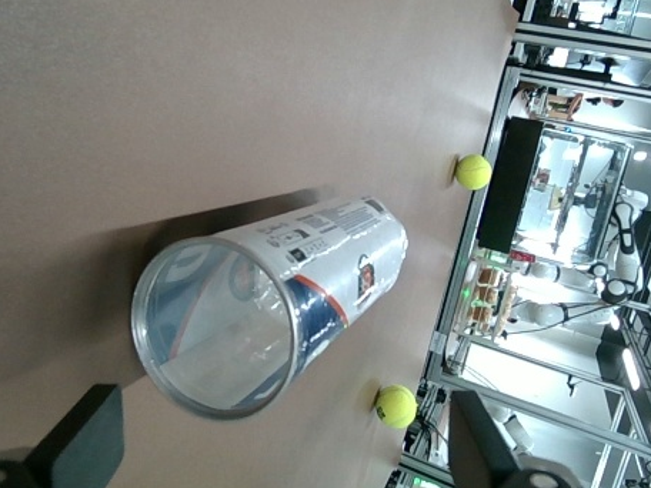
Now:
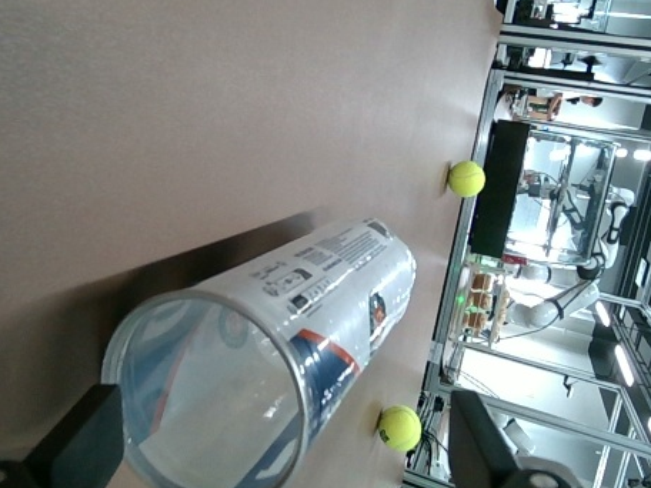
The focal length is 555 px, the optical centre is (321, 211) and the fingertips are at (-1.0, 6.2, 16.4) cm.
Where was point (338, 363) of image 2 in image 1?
[328, 310]
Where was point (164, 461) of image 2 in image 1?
[177, 378]
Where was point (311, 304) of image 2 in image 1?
[309, 260]
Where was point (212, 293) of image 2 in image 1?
[226, 240]
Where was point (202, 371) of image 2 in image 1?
[212, 317]
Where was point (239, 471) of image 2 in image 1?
[238, 394]
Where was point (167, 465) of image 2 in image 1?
[179, 382]
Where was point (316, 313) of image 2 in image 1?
[311, 266]
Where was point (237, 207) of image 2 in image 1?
[249, 178]
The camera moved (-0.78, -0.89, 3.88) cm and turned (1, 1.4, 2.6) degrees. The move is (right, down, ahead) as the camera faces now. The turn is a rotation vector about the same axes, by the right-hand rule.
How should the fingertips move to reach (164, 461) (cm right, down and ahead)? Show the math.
Same point in image 1: (177, 378)
Lens distortion: small
Corrected for the turn = (177, 378) rotated by (-1, -1.4, -2.6) degrees = (170, 397)
Shift in y = 397 - 461 = -64 px
Pixels from centre = 397 - 211 = 186 px
Depth = (focal length · move down - pixels from centre · move ahead) / shift = (555 · (-0.89) - 186 · 3.88) / (-64) = (-493.95 - 721.68) / (-64) = -1215.63 / (-64) = 19.0 cm
Right of the camera = (x - centre x) · depth / focal length = (164 - 321) · 19.0 / 555 = -5.4 cm
Down from the camera = (y - centre y) · depth / focal length = (461 - 211) · 19.0 / 555 = 8.6 cm
From the fingertips = (right, down, depth) - fingertips = (-5.4, 8.6, 19.0) - (-1.0, 6.2, 16.4) = (-4.4, 2.4, 2.6) cm
Between the fingers? no
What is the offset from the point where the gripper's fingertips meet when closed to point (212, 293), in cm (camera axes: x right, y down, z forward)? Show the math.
Same point in image 1: (226, 240)
Lens distortion: small
Corrected for the turn = (226, 240) rotated by (-1, -1.4, -2.6) degrees = (214, 254)
Shift in y = 254 - 293 = -39 px
Pixels from centre = 254 - 211 = 43 px
Depth = (focal length · move down - pixels from centre · move ahead) / shift = (555 · (-0.89) - 43 · 3.88) / (-39) = (-493.95 - 166.84) / (-39) = -660.79 / (-39) = 16.9 cm
Right of the camera = (x - centre x) · depth / focal length = (212 - 321) · 16.9 / 555 = -3.3 cm
Down from the camera = (y - centre y) · depth / focal length = (293 - 211) · 16.9 / 555 = 2.5 cm
From the fingertips = (right, down, depth) - fingertips = (-3.3, 2.5, 16.9) - (-1.0, 6.2, 16.4) = (-2.3, -3.7, 0.5) cm
Between the fingers? no
